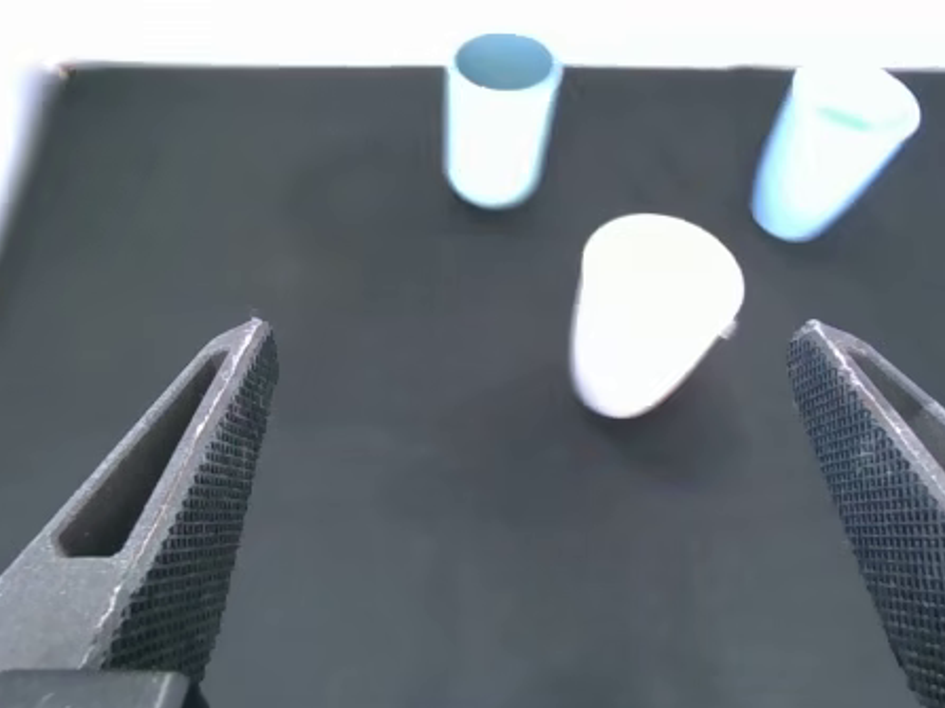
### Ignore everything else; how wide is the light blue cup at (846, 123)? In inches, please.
roughly 2.9 in

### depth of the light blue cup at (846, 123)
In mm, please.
roughly 444 mm

